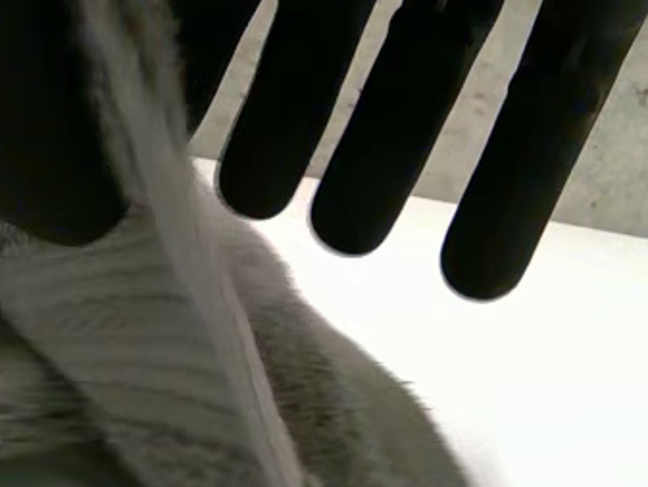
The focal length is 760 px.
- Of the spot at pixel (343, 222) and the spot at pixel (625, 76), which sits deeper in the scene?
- Of the pair the spot at pixel (343, 222) and the spot at pixel (625, 76), the one farther out is the spot at pixel (625, 76).
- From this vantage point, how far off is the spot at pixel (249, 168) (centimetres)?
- Looking through the camera, the spot at pixel (249, 168) is about 14.5 cm away.
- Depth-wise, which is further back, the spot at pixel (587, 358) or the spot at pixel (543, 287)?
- As for the spot at pixel (587, 358) and the spot at pixel (543, 287), the farther away is the spot at pixel (543, 287).
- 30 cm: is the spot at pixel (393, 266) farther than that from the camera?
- Yes.
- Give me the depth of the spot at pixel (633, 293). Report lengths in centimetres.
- Measured from the camera, the spot at pixel (633, 293) is 51.5 cm away.
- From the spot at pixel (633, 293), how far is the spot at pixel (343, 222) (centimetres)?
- Measured in 3D, the distance from the spot at pixel (633, 293) to the spot at pixel (343, 222) is 42.2 cm.
